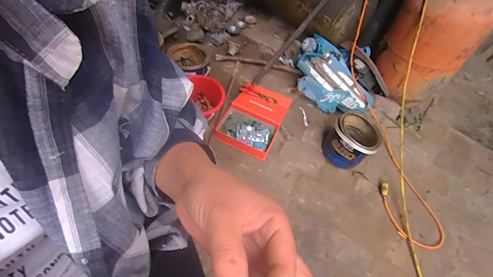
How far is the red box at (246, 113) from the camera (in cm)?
104.7
